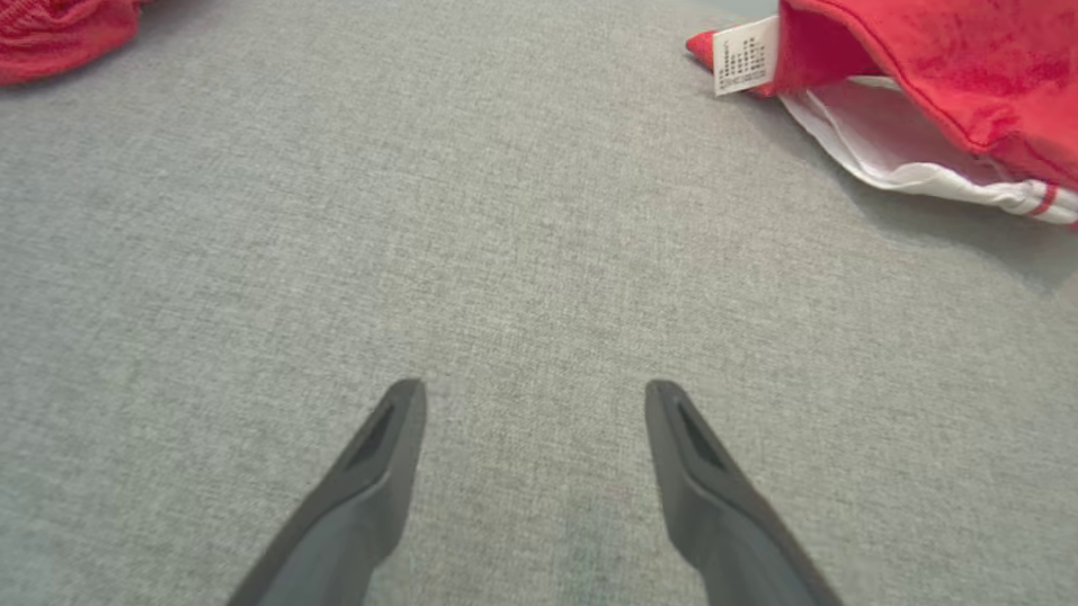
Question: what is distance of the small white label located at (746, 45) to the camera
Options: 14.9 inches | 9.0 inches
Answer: 9.0 inches

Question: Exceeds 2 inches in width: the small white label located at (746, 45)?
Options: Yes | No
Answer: No

